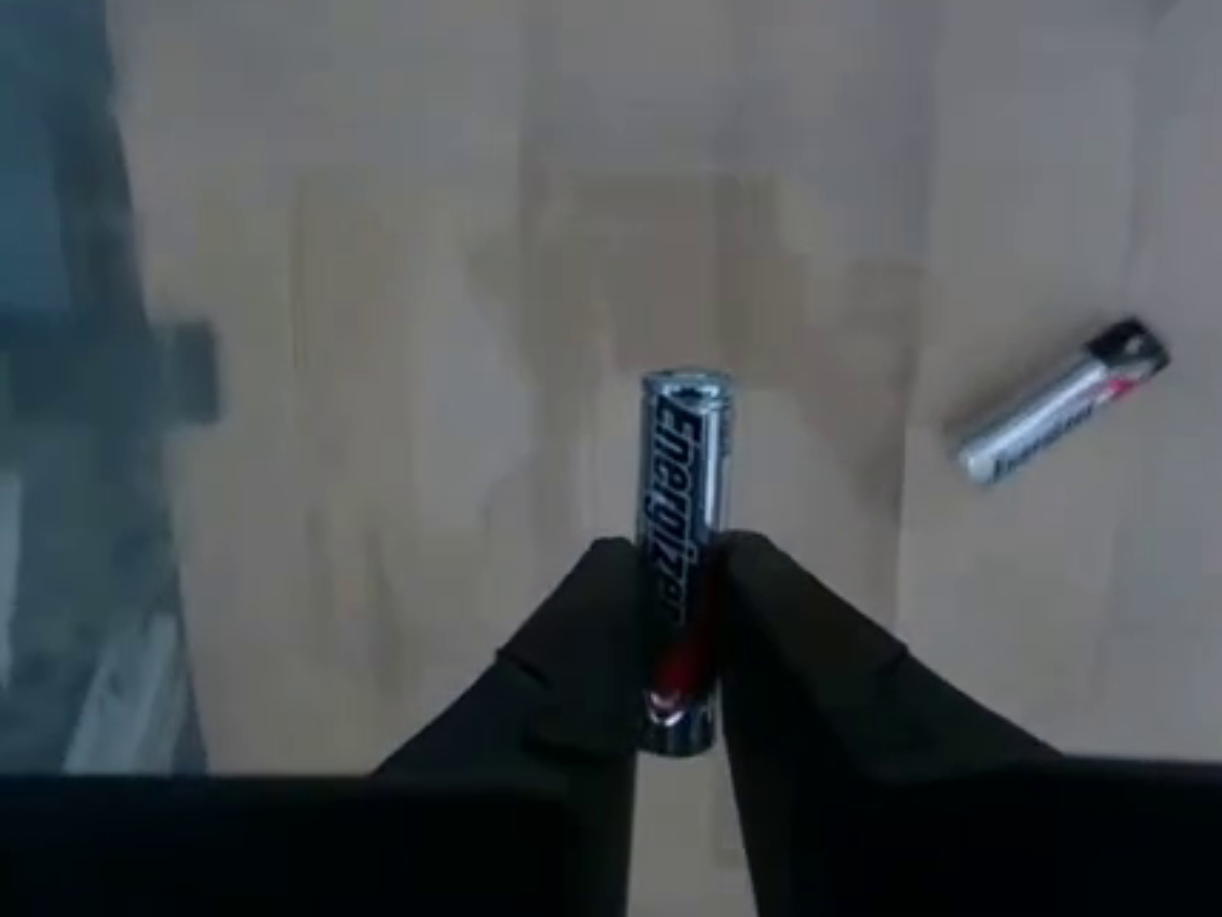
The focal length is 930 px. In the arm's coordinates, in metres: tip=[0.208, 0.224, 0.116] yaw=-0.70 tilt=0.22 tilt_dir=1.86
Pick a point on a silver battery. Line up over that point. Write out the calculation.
Silver battery: at (680, 507)
Spot straight below the gripper: (703, 370)
Gap right in the image ≈ 0.003 m
Gap up in the image ≈ 0.012 m, ignoring height (the point only appears below the landing spot because of the viewpoint)
Image right, in the arm's axes = (cos(yaw), sin(yaw)) = (cos(-0.70), sin(-0.70)) = (0.765, -0.644)
Image up, in the arm's axes = (-sin(yaw), cos(yaw)) = (0.644, 0.765)
Move = gap right · image right + gap up · image up = 0.003 · (0.765, -0.644) + 0.012 · (0.644, 0.765) = (0.010, 0.007) m
Target = tip + move = (0.208, 0.224) + (0.010, 0.007) = (0.218, 0.231) m
Distance to move = √(0.010² + 0.007²) = 0.012 m
Lined up already (within 0.02 m)? 0.012 < 0.02, so yes
